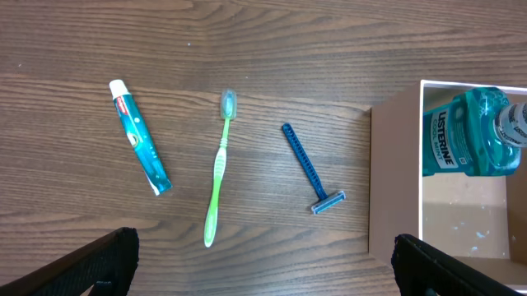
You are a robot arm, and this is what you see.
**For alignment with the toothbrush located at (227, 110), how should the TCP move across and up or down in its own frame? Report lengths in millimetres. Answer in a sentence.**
To line the gripper up with the toothbrush located at (227, 110) in its own frame, it should move 43 mm to the left and 26 mm down.

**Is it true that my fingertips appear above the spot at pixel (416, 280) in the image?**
Yes.

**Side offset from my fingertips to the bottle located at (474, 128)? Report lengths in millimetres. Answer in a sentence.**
The lateral move that lines the hand up with the bottle located at (474, 128) is 173 mm to the right.

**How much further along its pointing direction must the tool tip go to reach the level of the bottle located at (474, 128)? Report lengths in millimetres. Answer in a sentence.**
The gripper's remaining advance to be level with the bottle located at (474, 128) is 133 mm.

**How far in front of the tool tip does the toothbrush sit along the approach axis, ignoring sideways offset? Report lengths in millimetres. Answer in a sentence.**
Along the tool axis, the toothbrush sits beyond the tool tip by 232 mm.

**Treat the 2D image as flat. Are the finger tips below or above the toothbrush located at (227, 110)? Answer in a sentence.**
The finger tips appear below the toothbrush located at (227, 110) in the 2D image.

